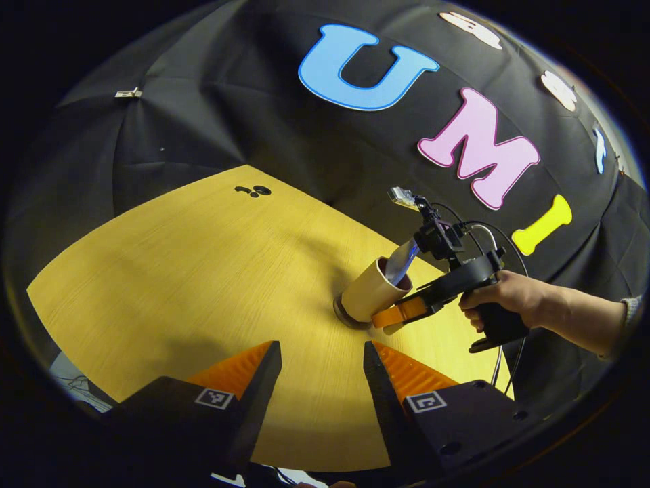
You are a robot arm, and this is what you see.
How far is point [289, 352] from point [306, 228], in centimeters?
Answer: 34.9 cm
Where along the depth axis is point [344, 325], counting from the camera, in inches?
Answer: 13.2 in
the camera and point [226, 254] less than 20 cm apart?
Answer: No
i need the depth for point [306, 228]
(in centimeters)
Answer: 53.3 cm
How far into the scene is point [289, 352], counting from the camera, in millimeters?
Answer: 249 mm
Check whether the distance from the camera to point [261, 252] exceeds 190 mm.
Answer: Yes
